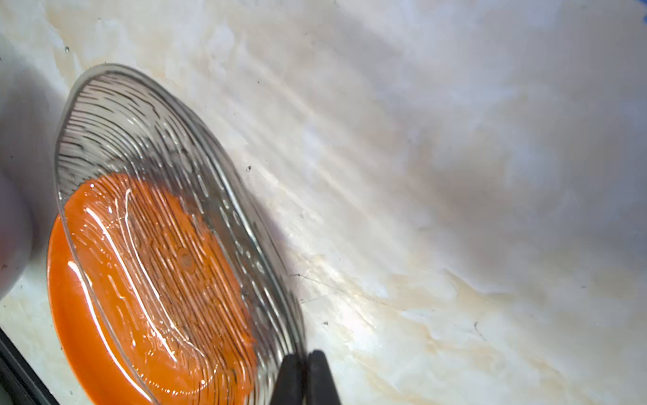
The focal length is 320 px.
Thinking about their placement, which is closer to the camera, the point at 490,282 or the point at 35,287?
the point at 490,282

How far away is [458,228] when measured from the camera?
0.452ft

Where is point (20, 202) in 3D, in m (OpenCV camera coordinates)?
(-0.200, 0.000, 0.197)

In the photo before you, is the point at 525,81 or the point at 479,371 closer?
the point at 525,81

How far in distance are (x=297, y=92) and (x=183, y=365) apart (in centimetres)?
15.2

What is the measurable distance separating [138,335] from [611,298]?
0.740ft

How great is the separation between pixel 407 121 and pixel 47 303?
0.279 meters

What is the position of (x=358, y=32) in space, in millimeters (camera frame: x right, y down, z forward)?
(15, -68, 134)

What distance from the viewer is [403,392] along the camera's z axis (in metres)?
0.159

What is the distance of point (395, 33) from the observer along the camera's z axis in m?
0.130

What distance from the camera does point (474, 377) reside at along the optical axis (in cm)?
14.8

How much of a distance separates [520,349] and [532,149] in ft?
0.254

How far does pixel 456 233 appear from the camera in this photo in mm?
138

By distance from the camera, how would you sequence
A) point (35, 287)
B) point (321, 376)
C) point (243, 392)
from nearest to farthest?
point (321, 376)
point (243, 392)
point (35, 287)

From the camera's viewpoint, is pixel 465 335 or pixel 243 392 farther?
pixel 243 392

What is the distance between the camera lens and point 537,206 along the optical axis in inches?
5.05

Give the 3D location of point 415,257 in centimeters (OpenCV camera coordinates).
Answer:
(4.0, 2.2, 14.5)

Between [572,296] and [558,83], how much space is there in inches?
2.99

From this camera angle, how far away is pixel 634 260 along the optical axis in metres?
0.123

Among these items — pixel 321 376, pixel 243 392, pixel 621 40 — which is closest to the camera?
pixel 321 376

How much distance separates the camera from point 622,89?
0.114m

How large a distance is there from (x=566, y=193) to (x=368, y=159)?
7.5 centimetres

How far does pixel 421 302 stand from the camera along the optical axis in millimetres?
148
